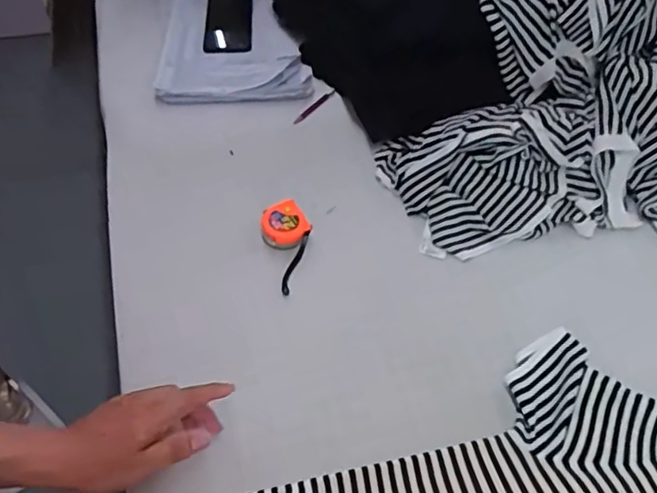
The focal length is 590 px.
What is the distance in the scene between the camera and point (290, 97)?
0.85 m

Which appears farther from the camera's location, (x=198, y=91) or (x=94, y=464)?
(x=198, y=91)

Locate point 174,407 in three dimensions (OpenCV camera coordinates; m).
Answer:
(-0.134, 0.139, 0.509)

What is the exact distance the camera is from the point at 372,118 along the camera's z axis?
866 millimetres

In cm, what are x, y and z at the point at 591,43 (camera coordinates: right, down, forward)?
(32.1, -24.9, 75.3)

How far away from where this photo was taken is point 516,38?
0.73 m

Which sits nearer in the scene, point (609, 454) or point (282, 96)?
point (609, 454)

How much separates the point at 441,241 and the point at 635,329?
10.80 inches

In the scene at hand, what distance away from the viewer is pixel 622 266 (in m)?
0.75

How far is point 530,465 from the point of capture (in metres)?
0.58

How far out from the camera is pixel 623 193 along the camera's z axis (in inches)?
29.57

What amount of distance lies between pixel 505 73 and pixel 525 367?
0.36 m

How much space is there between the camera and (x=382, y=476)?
22.24 inches

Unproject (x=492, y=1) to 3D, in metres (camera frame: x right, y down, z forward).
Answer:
(0.192, -0.288, 0.716)

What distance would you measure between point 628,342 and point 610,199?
189 mm

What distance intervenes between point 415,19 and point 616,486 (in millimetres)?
567

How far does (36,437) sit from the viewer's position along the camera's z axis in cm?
45.6

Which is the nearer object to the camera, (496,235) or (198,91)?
(496,235)

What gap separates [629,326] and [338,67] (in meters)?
0.51

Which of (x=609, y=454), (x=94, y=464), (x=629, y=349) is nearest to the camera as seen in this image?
(x=94, y=464)

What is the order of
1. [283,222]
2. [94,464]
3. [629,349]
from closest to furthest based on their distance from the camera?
1. [94,464]
2. [283,222]
3. [629,349]

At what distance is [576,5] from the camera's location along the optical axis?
2.394 feet

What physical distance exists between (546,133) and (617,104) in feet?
0.33
